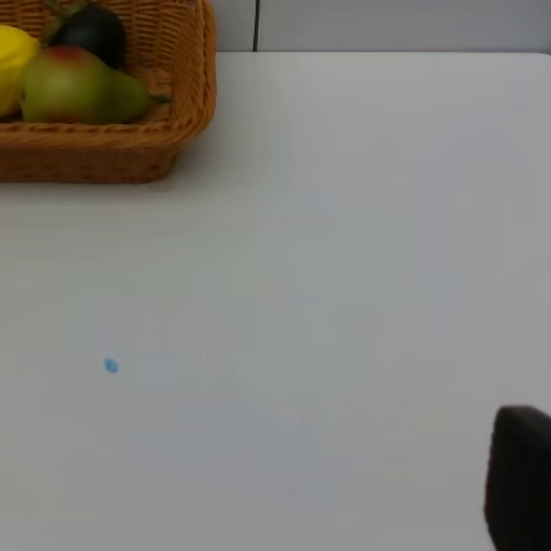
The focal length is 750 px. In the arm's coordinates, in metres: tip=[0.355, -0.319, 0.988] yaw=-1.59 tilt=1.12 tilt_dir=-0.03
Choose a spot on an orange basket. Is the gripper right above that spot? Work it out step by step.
Orange basket: pixel (4, 160)
Spot straight below the gripper: below the image
Gap right in the image ≈ -0.119 m
Gap up in the image ≈ 0.344 m
Image right, in the arm's axes = (cos(yaw), sin(yaw)) = (cos(-1.59), sin(-1.59)) = (-0.019, -1.000)
Image up, in the arm's axes = (-sin(yaw), cos(yaw)) = (1.000, -0.019)
Move = gap right · image right + gap up · image up = -0.119 · (-0.019, -1.000) + 0.344 · (1.000, -0.019) = (0.346, 0.112) m
New position = tip + move = (0.355, -0.319) + (0.346, 0.112) = (0.701, -0.207) m
Length of the move = √(0.346² + 0.112²) = 0.364 m
Lined up (within 0.02 m)? 0.364 ≥ 0.02, so no
